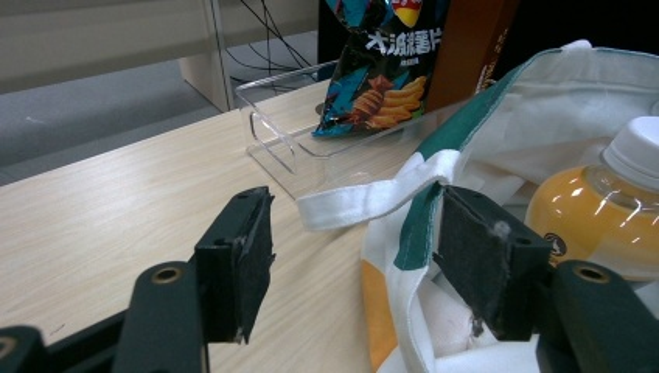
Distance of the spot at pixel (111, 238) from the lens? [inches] 11.5 in
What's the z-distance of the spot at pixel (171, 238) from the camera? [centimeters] 29.6 cm
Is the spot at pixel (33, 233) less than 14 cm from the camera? No
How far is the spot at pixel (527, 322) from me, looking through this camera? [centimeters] 7.4 cm
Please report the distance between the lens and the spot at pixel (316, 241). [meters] 0.300 m
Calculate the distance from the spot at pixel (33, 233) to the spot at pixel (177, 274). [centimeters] 32.3 cm
